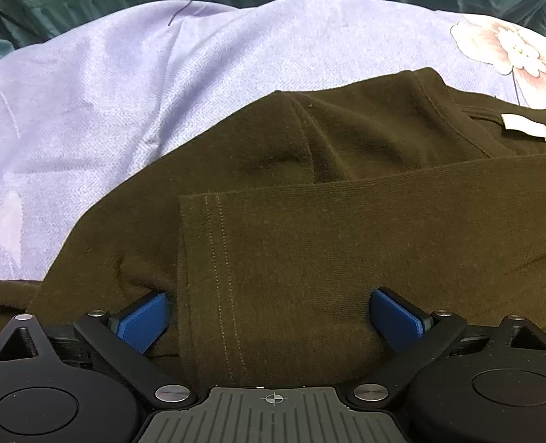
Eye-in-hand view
The extra depth of point (110,62) over point (344,336) is 54 mm.
The camera's distance to point (29,145) comes out to 167 mm.
The vector from point (469,125) to point (344,336) has a length of 144 mm.
For point (30,333) versus point (259,283), closer to the camera is point (30,333).
